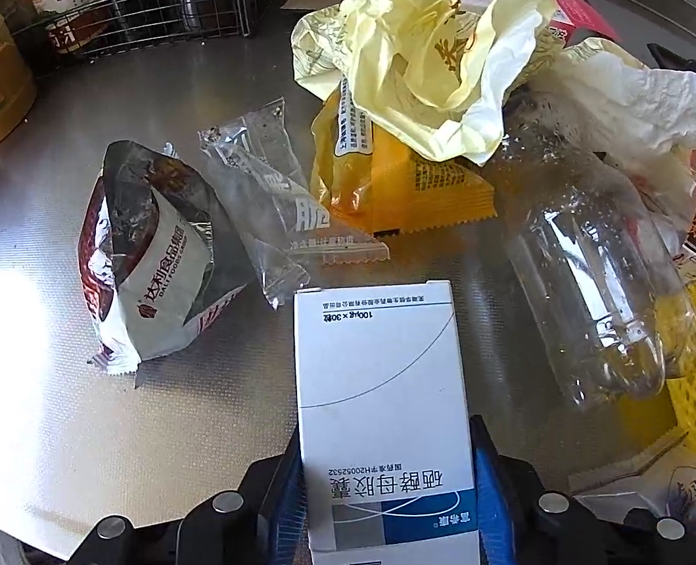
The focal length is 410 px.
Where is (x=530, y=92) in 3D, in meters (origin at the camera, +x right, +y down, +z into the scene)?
(0.074, -0.083, 0.147)

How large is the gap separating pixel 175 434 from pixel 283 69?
20.3cm

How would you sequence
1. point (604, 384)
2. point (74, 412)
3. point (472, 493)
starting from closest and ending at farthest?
1. point (472, 493)
2. point (604, 384)
3. point (74, 412)

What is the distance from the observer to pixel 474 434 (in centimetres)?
9.7

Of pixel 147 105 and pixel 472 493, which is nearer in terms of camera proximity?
pixel 472 493

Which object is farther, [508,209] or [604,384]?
[508,209]

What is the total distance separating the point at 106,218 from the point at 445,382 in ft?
0.36

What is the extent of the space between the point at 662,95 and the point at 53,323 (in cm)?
28.3

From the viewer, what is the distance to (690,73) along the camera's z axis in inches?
4.10

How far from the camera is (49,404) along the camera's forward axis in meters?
0.14

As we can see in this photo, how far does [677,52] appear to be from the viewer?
27.2 cm

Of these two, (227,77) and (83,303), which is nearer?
(83,303)

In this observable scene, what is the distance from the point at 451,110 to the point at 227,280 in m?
0.09

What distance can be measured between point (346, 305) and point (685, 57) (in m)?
0.47

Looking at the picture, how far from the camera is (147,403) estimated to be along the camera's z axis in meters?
0.14

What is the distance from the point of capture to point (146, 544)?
6.5cm

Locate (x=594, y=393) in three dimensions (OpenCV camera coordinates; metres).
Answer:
(0.084, 0.037, 0.116)

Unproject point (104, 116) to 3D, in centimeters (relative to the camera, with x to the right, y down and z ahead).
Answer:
(-15.5, -10.7, 20.6)

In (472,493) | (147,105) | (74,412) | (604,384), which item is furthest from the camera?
(147,105)

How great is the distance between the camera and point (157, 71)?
0.22m

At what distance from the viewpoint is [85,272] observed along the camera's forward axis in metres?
0.11

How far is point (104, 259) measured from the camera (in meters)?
0.11

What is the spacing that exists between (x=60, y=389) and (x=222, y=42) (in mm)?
229
